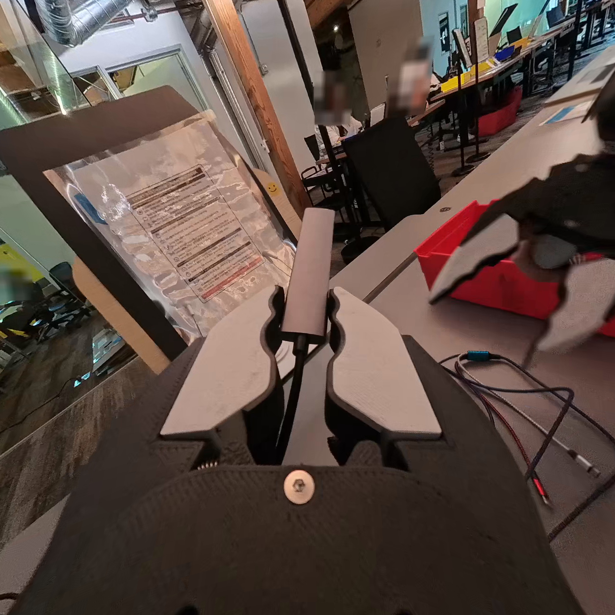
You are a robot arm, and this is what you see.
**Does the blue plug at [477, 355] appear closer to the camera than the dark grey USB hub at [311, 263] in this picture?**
no

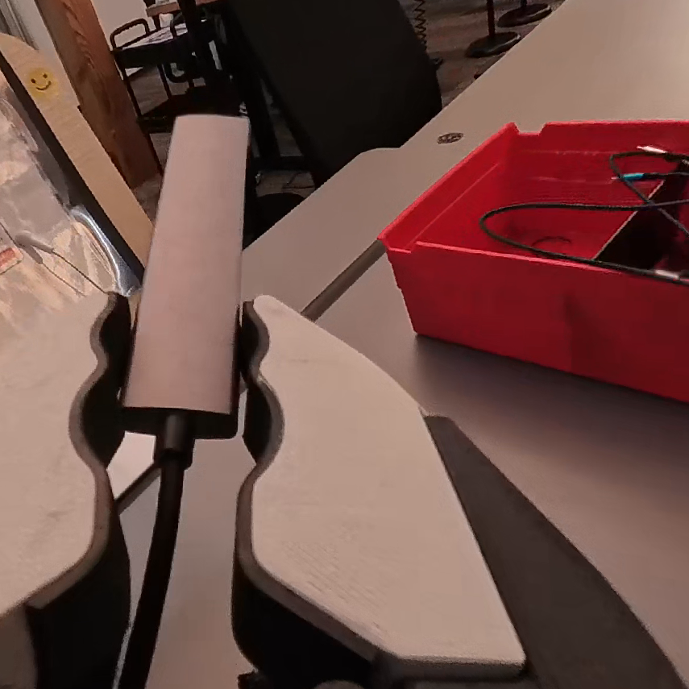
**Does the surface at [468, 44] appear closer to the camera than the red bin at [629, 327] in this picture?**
no

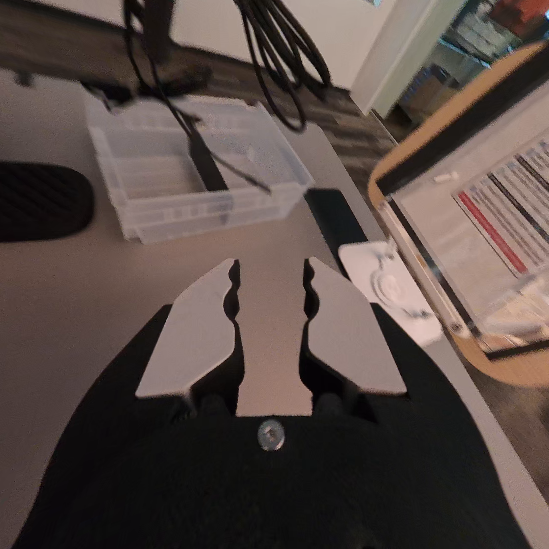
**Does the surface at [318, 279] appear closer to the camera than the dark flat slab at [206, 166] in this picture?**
yes

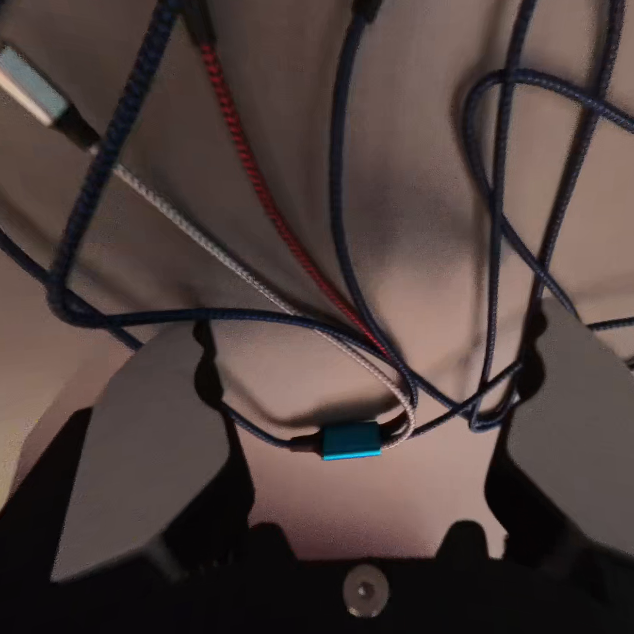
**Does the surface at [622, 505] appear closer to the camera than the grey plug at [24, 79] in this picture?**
yes

